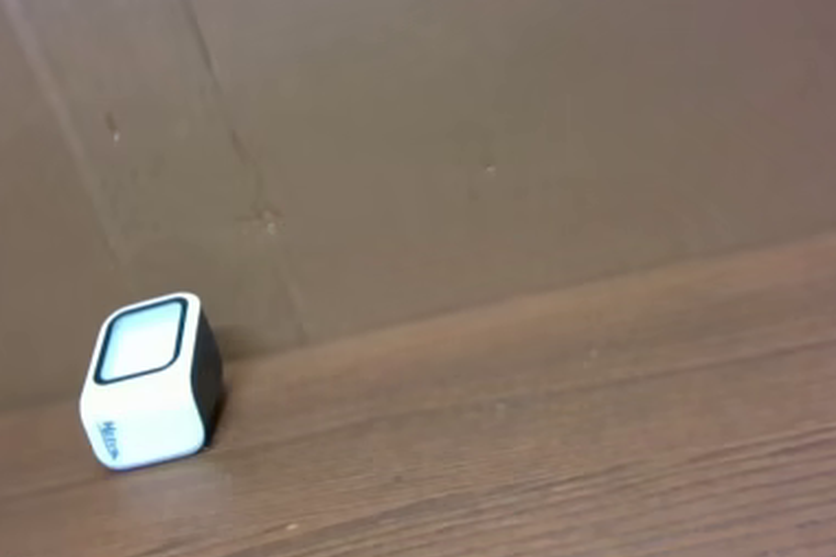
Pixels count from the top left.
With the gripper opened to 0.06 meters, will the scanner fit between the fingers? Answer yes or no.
No
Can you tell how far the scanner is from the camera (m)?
The scanner sits about 0.526 meters away.
